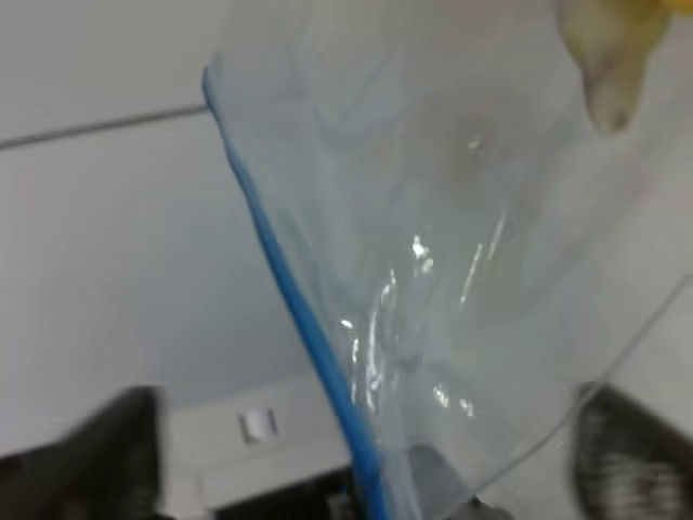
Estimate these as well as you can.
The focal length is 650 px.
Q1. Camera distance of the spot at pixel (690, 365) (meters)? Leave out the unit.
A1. 0.260

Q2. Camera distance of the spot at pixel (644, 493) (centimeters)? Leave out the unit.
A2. 10.9

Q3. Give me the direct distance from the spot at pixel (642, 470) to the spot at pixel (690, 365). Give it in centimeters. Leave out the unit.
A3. 17.4

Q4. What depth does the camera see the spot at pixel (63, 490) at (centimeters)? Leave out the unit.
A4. 9.7

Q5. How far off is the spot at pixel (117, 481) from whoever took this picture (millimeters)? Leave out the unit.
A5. 109

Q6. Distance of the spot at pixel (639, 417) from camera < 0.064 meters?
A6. No

